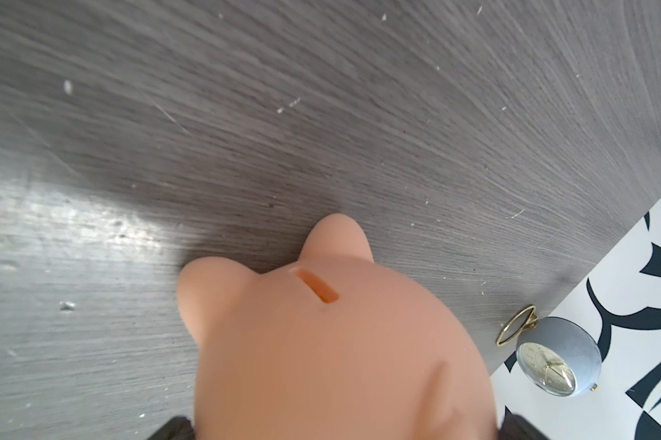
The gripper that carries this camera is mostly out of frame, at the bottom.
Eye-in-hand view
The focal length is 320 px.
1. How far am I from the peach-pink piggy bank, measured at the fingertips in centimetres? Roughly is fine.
2
